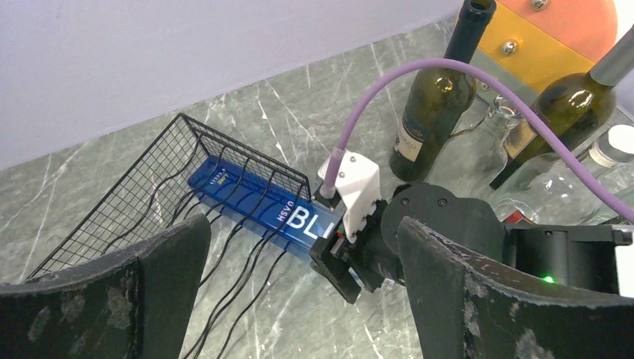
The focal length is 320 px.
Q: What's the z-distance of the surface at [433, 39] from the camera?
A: 694 millimeters
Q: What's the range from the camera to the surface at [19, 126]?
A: 526 millimeters
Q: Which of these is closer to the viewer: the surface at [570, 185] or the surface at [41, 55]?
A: The surface at [570, 185]
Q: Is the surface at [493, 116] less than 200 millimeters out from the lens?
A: No
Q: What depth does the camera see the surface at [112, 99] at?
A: 554 millimeters
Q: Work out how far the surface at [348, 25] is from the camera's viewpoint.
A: 632 millimeters
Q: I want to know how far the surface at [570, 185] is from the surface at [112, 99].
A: 682 millimeters
